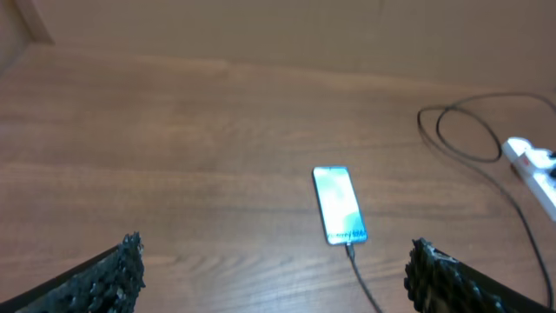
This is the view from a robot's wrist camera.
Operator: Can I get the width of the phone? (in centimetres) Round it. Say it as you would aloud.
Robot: seven centimetres
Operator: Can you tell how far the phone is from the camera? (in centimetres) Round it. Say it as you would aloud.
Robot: fifty-two centimetres
